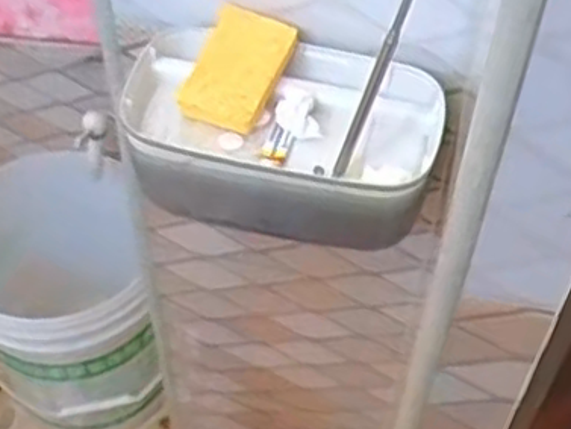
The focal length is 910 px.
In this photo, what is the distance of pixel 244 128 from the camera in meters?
0.673

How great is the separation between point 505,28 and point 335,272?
550mm

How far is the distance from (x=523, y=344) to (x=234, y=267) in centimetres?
43.5

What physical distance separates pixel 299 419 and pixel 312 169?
0.626 meters

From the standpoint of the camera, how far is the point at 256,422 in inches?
48.96

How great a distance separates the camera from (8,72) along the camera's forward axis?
4.181 ft

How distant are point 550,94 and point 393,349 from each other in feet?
2.010

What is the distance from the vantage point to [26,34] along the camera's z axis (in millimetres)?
1075

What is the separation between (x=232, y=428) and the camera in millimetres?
1282

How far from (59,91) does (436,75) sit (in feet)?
2.359

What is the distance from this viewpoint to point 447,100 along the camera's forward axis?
0.716 meters

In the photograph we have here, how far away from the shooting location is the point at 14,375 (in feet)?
4.398

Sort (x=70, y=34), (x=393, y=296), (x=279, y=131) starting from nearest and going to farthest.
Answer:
(x=279, y=131) → (x=393, y=296) → (x=70, y=34)

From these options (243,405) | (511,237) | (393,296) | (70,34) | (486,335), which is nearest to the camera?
(511,237)

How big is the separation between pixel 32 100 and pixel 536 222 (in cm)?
95.3

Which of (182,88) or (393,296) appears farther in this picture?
(393,296)

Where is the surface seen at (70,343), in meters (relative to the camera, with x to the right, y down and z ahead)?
(-0.285, 0.171, 1.225)

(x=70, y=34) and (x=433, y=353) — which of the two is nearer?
(x=433, y=353)

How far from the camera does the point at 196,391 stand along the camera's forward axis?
122.1 centimetres

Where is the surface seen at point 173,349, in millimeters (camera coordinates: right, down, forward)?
(-140, 169, 1144)

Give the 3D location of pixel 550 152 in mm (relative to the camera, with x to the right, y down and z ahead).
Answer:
(140, -33, 476)

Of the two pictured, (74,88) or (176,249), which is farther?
(74,88)

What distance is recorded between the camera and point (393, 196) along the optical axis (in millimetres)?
633
